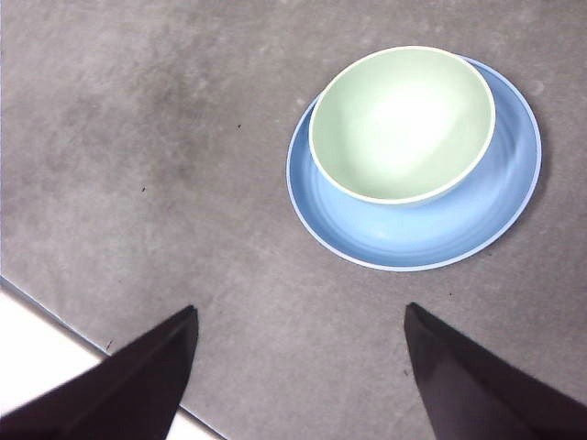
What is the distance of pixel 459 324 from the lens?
1.004ft

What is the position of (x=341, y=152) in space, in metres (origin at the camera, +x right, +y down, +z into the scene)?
(0.036, -0.058, 0.361)

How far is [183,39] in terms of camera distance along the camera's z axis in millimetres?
507

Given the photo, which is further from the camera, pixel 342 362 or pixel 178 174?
pixel 178 174

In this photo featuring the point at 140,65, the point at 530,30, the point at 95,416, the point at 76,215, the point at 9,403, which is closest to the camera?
the point at 95,416

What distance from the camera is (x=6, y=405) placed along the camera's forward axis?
39.8 cm

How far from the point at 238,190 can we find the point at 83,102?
0.876 feet

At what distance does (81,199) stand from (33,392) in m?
0.201

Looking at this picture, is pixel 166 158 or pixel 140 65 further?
pixel 140 65

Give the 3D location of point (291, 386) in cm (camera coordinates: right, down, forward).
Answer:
(-0.8, 13.2, 32.6)

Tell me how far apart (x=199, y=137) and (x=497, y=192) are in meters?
0.296

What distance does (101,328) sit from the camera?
0.397 m

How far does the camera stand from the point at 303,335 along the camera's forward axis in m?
0.337

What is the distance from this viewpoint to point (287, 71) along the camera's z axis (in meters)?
0.441

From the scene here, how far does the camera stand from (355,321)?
12.96 inches

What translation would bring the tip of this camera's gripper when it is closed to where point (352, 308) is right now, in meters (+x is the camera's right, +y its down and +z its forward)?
(0.041, 0.043, 0.210)

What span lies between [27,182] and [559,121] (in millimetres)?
565

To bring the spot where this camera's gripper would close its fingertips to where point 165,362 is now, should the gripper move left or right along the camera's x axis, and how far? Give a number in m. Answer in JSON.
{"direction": "left", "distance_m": 0.033}

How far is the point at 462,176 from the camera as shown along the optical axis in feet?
0.971

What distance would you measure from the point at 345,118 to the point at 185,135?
7.31 inches

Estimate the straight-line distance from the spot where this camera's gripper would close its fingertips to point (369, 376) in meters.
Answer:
0.214

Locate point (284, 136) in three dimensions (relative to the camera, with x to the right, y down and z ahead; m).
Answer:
(-0.016, -0.083, 0.414)

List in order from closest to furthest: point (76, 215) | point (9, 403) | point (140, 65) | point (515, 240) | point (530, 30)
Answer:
1. point (515, 240)
2. point (530, 30)
3. point (9, 403)
4. point (76, 215)
5. point (140, 65)

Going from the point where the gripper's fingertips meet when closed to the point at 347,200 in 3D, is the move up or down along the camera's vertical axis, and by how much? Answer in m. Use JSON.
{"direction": "up", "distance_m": 0.046}

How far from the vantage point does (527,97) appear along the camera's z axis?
354 mm

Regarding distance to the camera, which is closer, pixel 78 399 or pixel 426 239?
pixel 78 399

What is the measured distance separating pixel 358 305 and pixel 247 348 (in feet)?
0.329
